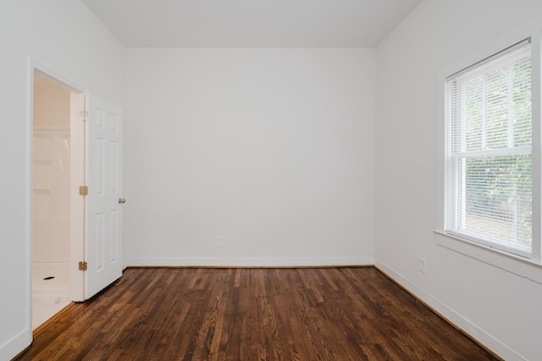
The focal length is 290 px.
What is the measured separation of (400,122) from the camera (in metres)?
3.62

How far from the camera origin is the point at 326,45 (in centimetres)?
414

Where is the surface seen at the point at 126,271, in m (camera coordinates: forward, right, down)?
(3.82, -1.98, 1.24)

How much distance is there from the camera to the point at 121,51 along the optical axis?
12.7 ft

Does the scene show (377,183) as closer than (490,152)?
No

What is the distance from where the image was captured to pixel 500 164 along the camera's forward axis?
90.7 inches

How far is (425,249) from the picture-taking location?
121 inches

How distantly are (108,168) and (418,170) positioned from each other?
11.5ft

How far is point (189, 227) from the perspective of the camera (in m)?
4.06

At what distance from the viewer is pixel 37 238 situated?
12.8ft

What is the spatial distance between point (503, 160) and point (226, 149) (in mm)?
3003

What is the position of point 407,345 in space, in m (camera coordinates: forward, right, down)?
(2.23, 1.02, 1.24)

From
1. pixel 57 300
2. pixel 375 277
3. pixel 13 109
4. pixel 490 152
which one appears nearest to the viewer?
pixel 13 109

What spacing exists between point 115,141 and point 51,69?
1.20 meters

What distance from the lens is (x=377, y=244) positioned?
164 inches

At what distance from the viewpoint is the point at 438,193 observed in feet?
9.46

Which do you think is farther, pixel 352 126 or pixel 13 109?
pixel 352 126

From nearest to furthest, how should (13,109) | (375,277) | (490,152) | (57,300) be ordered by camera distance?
1. (13,109)
2. (490,152)
3. (57,300)
4. (375,277)

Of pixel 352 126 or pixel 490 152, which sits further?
pixel 352 126

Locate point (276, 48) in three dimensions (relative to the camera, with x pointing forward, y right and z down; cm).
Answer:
(415, 7, -185)

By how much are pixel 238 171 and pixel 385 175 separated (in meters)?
1.98

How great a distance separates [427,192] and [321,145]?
5.21 ft

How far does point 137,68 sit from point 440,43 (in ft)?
12.0
